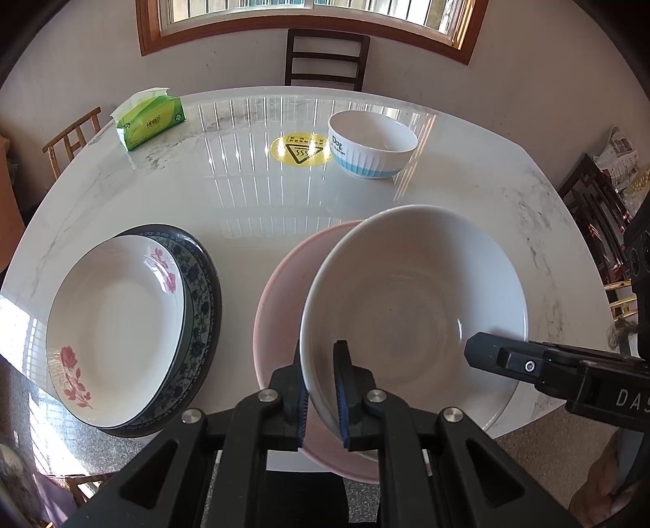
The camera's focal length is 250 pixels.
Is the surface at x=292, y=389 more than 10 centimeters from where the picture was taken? no
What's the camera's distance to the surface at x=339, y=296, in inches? approx. 4.9 inches
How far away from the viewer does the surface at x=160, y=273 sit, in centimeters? approx. 18.4 centimeters
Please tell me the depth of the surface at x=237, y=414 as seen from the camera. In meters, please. approx. 0.065 meters
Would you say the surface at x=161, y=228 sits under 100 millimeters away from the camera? no
